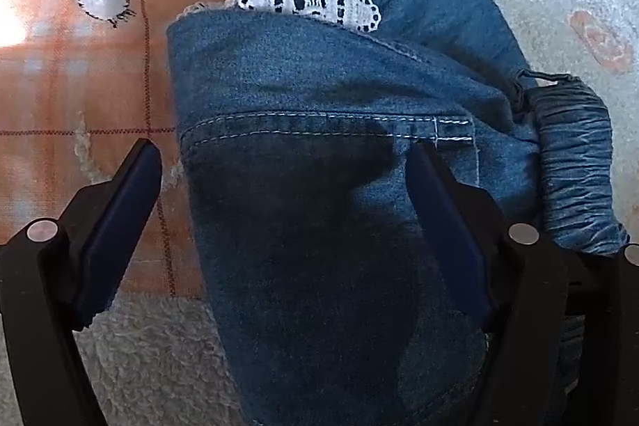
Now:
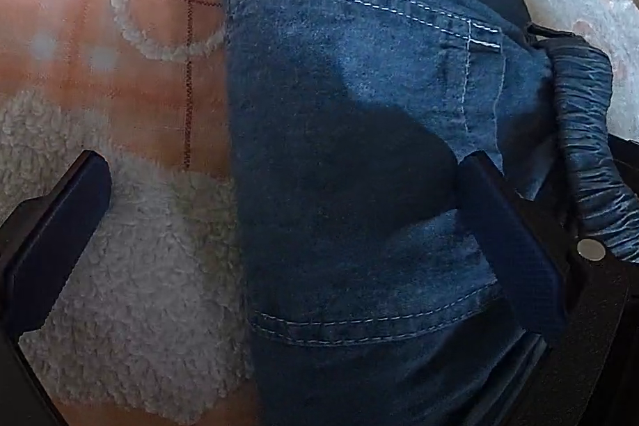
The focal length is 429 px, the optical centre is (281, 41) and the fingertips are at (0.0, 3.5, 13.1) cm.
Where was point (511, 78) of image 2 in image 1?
[488, 168]
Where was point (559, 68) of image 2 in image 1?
[546, 141]
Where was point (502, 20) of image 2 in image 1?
[477, 88]
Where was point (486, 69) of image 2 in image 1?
[459, 167]
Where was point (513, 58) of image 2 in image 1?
[488, 146]
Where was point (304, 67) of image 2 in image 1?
[257, 217]
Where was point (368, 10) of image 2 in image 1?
[318, 140]
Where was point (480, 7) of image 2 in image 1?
[451, 81]
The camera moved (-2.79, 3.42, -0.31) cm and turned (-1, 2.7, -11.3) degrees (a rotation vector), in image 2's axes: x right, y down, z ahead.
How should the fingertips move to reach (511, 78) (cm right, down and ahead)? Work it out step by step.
Match in image 1: (488, 168)
Lens distortion: too large to triangulate
Depth ≈ 12.9 cm
Right of the camera ≈ 7.7 cm
Down from the camera ≈ 1.3 cm
From the fingertips = (right, down, depth) − fingertips = (7.7, 1.3, 12.9) − (0.0, 3.5, 13.1) = (7.7, -2.2, -0.2) cm
If I closed now, would that point be between the fingertips? no
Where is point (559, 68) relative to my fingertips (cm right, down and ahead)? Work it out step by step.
Match in image 1: (546, 141)
Lens distortion: too large to triangulate
Depth ≈ 13.8 cm
Right of the camera ≈ 10.6 cm
Down from the camera ≈ 1.0 cm
From the fingertips = (right, down, depth) − fingertips = (10.6, 1.0, 13.8) − (0.0, 3.5, 13.1) = (10.6, -2.5, 0.7) cm
If I closed now, would that point be between the fingertips? no
